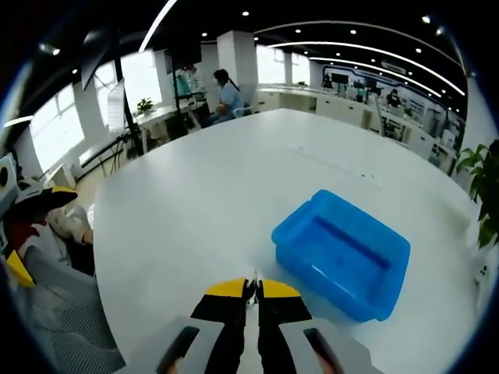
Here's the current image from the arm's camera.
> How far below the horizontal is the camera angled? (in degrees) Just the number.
37
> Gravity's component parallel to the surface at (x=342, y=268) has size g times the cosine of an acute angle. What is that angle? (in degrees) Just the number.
89
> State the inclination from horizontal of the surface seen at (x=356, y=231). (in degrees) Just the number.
77
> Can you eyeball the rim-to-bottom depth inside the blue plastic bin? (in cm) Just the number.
5.0
